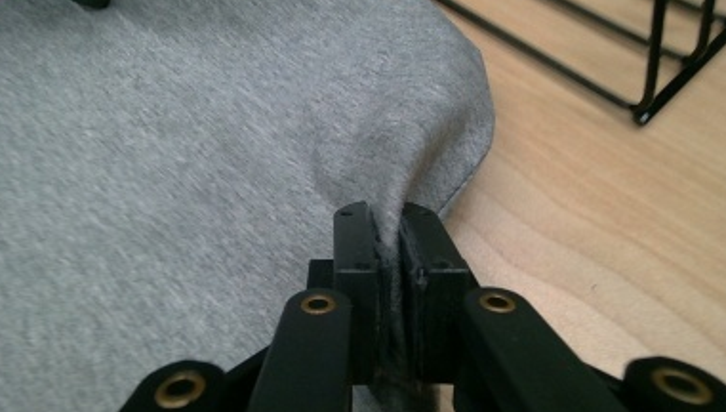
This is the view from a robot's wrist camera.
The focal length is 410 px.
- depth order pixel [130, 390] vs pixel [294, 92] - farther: Pixel [294, 92]
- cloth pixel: [181, 151]
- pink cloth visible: No
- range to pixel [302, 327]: 0.064 m
